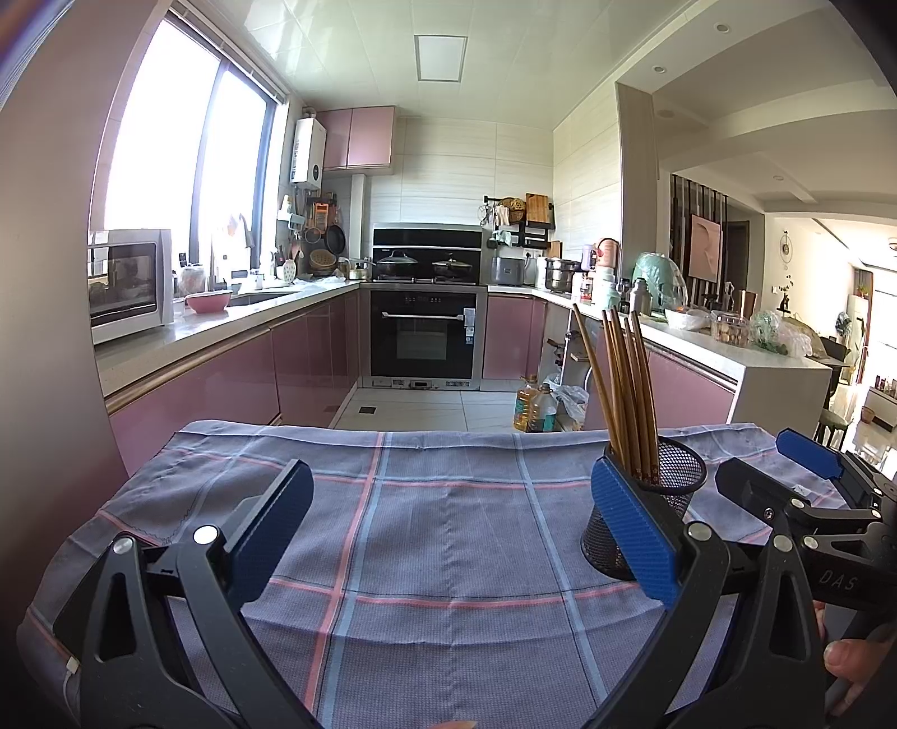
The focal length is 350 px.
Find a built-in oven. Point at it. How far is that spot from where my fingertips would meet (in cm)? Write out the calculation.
Where the fingertips would meet: pixel (451, 453), depth ≈ 13.1 cm
Built-in oven: pixel (425, 332), depth ≈ 240.5 cm
Forward = object depth − fingertip depth = 240.5 − 13.1 = 227.4 cm
Right of the fingertips ≈ -18.5 cm
Down from the fingertips ≈ -24.8 cm
Straight-line distance = √(forward² + right² + down²) = √(227.4² + (-18.5)² + (-24.8)²) = 229.5 cm
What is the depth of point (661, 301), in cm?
146.7
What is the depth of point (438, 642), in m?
0.166
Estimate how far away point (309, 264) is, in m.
2.477
